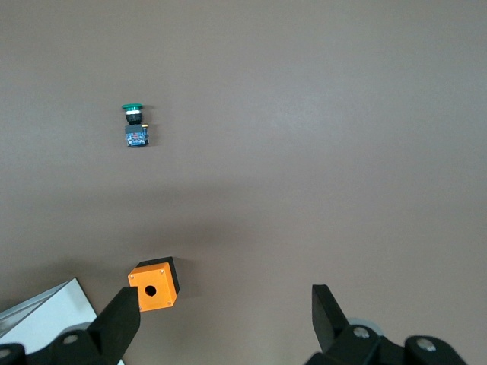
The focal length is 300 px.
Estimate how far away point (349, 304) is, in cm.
63.0
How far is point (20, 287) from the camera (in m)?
0.624
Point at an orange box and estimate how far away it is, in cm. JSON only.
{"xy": [154, 277], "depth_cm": 55.6}
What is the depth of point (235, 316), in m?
0.635
